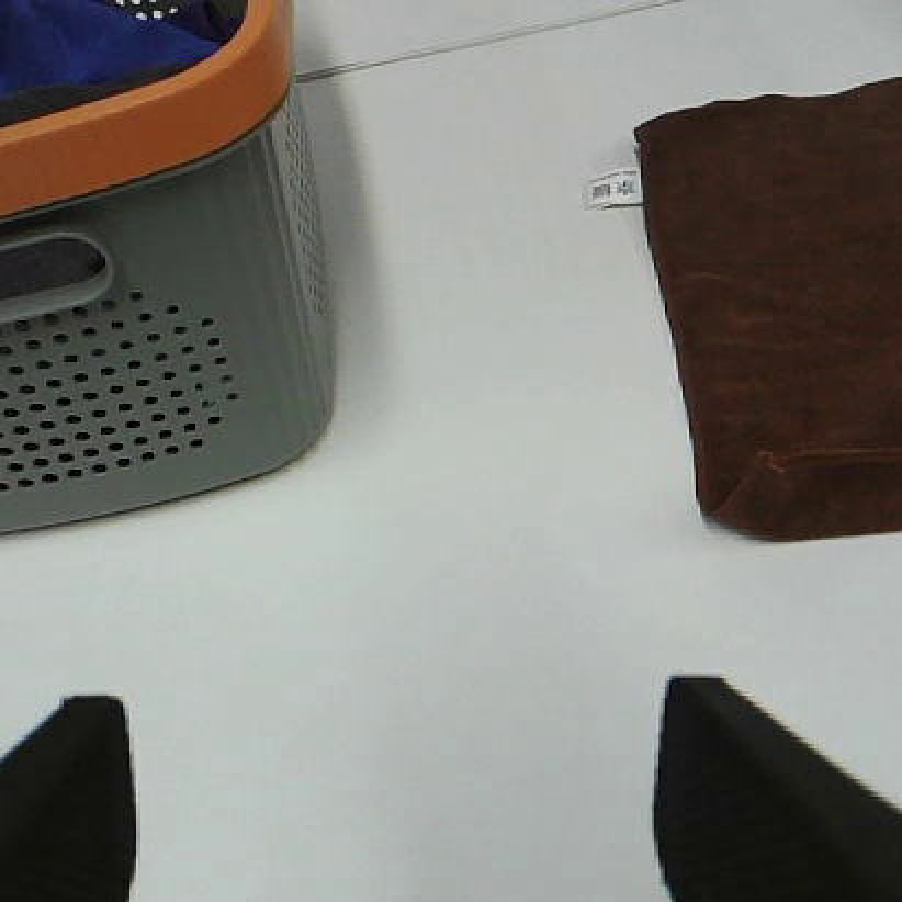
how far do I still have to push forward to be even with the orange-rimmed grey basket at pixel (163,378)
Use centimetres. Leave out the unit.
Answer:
30.9
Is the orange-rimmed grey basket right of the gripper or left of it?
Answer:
left
